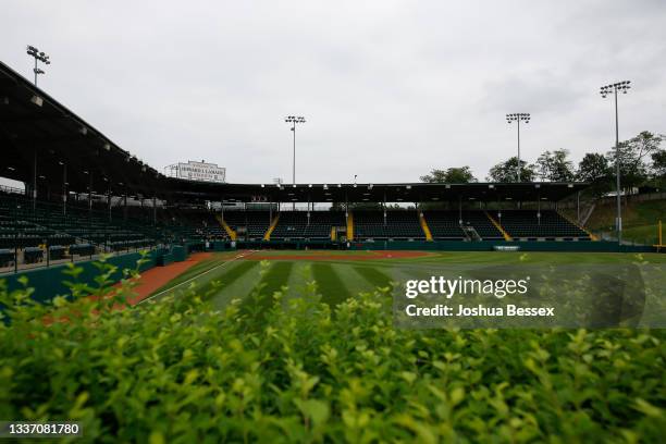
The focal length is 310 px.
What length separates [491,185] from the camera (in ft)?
147

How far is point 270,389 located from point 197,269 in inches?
799

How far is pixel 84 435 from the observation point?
57.3 inches

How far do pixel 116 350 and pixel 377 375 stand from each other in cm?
186

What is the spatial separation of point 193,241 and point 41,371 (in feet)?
132

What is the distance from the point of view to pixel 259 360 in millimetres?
2566

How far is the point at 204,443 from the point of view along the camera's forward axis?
1510mm

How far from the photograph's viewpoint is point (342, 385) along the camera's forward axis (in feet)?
7.11

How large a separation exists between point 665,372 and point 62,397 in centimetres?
396

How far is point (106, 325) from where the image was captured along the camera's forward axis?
2.49 m

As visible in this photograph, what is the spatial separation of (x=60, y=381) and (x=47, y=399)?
1.18 feet

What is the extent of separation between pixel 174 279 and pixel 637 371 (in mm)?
18166

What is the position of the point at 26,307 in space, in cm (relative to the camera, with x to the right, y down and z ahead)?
(-260, 73, 261)

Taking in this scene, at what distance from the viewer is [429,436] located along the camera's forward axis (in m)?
1.24

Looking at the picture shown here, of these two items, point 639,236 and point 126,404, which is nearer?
point 126,404

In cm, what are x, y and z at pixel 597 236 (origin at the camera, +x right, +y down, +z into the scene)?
(4008, 222, 4641)

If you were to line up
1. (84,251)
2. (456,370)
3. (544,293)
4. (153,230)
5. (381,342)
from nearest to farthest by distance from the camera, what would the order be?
(456,370), (381,342), (544,293), (84,251), (153,230)

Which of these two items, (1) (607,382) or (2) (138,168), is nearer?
(1) (607,382)

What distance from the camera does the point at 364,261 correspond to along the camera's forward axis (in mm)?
25062

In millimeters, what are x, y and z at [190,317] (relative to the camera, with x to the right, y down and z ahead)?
(-1362, 913, 2941)

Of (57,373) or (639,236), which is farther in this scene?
(639,236)

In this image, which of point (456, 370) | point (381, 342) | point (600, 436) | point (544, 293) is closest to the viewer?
point (600, 436)

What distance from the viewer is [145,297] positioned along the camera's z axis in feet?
40.0
